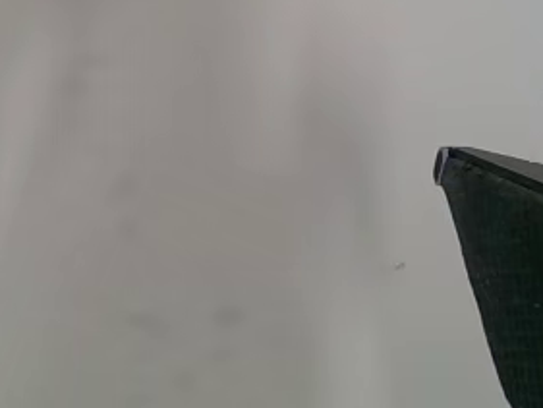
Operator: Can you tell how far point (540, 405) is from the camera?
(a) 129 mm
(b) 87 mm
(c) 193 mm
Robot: (b) 87 mm
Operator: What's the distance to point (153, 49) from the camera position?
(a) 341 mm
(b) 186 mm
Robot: (b) 186 mm
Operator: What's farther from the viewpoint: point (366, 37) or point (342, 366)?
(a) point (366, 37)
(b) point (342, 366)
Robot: (a) point (366, 37)
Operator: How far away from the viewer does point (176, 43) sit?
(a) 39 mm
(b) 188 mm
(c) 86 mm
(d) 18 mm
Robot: (b) 188 mm
